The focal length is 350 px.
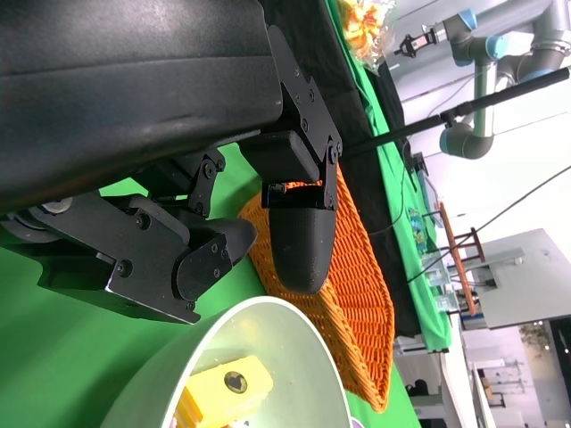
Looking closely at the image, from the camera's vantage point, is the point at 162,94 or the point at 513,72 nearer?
the point at 162,94

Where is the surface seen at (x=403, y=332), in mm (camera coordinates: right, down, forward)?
(331, 345, 1022)

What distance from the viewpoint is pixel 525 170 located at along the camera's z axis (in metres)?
1.922

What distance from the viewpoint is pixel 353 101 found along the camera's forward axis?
79.3 centimetres

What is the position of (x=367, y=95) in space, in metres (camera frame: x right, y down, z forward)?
(0.183, -0.287, 0.841)

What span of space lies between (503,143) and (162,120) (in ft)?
7.279

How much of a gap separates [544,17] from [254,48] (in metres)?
1.742

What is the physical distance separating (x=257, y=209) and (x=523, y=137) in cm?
202.7

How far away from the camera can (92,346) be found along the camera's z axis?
205 millimetres

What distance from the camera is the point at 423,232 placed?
1.032 meters

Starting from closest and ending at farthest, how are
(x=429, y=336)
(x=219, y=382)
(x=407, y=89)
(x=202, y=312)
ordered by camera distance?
(x=219, y=382) < (x=202, y=312) < (x=429, y=336) < (x=407, y=89)

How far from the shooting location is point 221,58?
7.5 centimetres

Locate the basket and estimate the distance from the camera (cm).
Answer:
[358,294], 50.8 cm

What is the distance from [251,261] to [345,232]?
163 millimetres

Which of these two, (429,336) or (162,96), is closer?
(162,96)

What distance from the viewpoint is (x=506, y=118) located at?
6.020 ft

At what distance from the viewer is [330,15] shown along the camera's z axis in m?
0.741

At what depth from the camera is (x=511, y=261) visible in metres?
1.451
